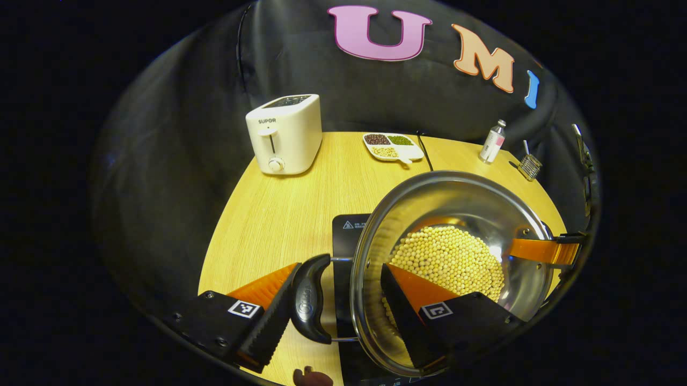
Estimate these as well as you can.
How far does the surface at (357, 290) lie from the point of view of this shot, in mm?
100 millimetres.
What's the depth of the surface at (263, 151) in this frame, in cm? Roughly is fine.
31 centimetres.
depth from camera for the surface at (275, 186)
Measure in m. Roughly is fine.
0.34 metres.
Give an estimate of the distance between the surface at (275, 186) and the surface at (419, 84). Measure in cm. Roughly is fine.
55 centimetres.
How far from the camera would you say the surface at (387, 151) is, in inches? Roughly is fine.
17 inches.
